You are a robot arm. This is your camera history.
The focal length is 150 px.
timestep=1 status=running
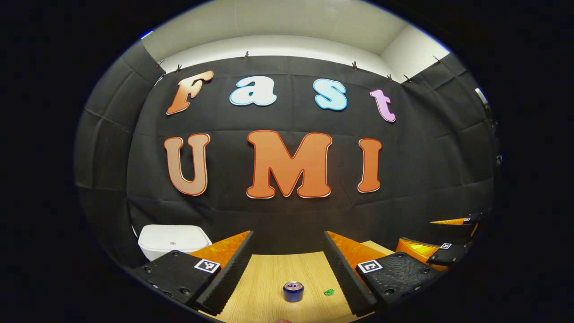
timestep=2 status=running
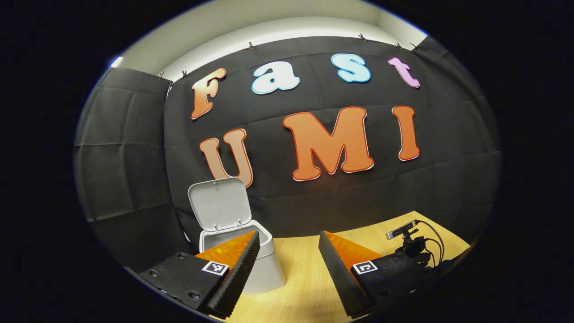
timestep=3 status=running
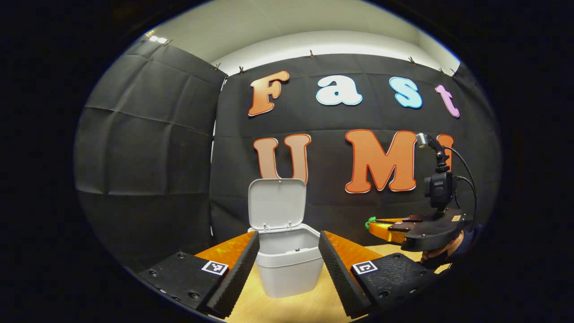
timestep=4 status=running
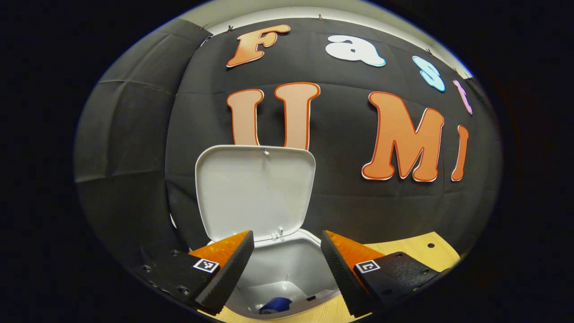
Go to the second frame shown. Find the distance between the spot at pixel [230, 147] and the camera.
About 27.1 inches

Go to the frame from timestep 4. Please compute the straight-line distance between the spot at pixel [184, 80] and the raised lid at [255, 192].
About 29.4 inches

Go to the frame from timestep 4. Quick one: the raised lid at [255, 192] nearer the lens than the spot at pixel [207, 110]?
Yep

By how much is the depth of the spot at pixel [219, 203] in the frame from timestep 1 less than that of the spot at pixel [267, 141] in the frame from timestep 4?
3.6 inches

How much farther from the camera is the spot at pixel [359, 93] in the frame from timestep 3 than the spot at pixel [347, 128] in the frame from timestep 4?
8.7 inches

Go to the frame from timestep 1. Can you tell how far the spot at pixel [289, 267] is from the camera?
About 13.2 inches

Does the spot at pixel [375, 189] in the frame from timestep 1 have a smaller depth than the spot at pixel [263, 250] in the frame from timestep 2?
Nope

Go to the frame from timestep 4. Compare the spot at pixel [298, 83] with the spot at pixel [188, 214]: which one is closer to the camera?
The spot at pixel [298, 83]

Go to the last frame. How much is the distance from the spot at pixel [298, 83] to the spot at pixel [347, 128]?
About 8.5 inches

